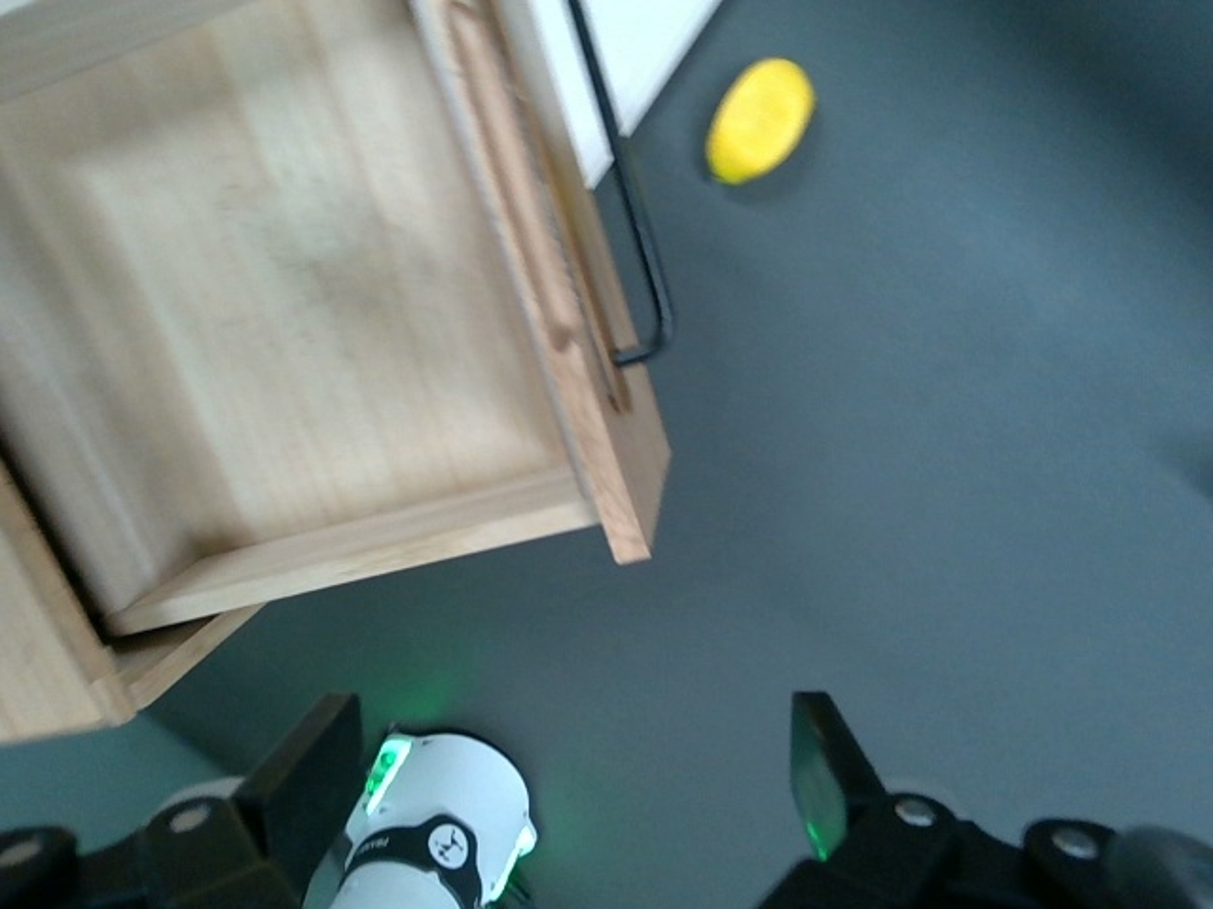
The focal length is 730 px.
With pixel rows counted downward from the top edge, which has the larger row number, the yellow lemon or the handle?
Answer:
the handle
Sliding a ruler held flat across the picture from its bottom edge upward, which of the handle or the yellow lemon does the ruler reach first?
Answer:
the handle
